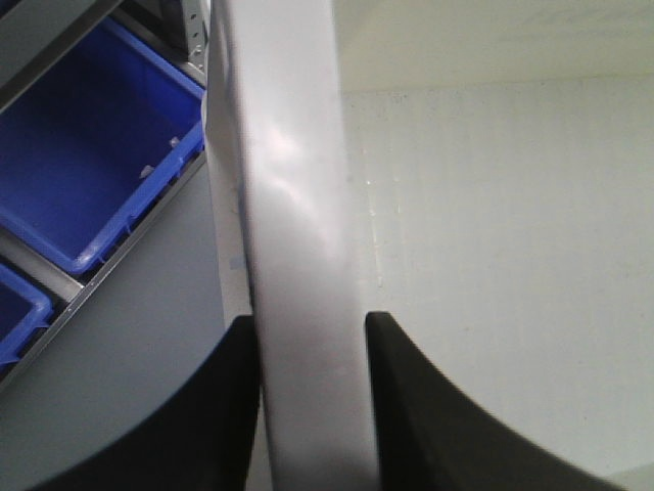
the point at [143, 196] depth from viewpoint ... 0.79 meters
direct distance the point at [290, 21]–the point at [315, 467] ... 0.08 meters
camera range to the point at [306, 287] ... 0.09 meters
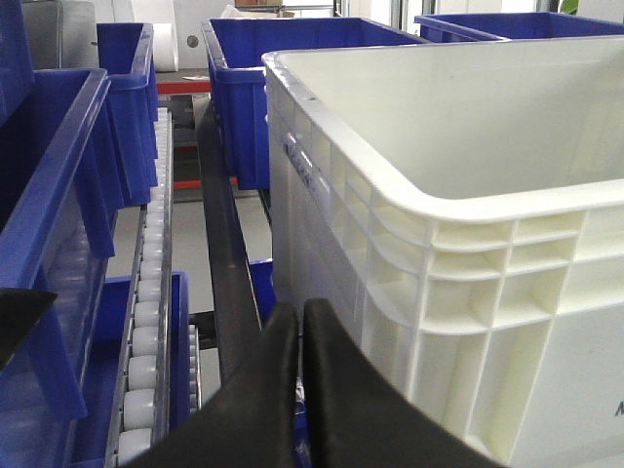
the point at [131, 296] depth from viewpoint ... 0.49 meters
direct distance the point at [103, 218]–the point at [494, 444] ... 0.38 meters
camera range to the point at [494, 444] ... 0.23 meters
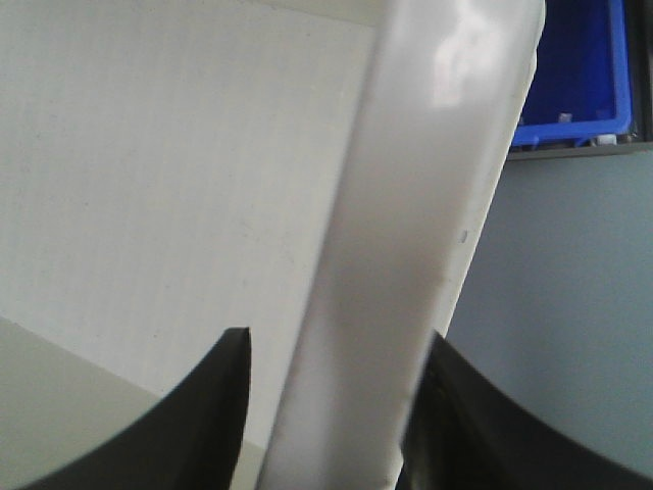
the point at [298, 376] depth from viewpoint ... 0.08 meters
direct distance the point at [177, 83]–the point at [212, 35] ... 0.04 meters
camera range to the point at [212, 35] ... 0.31 meters
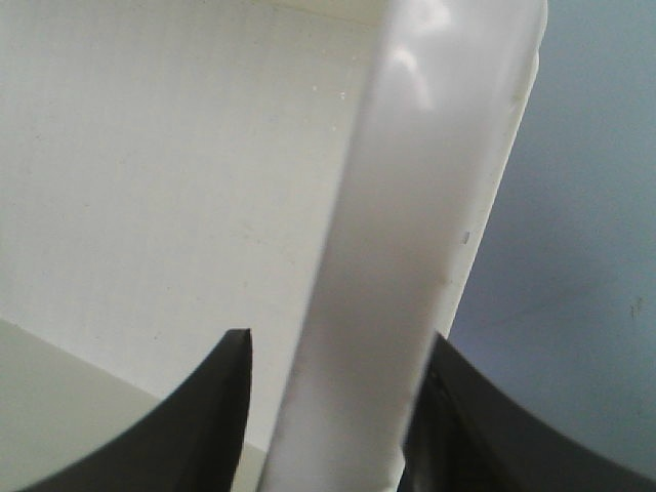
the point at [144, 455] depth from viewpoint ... 0.07 meters
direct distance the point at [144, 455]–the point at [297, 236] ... 0.22 meters
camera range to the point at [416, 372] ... 0.09 meters
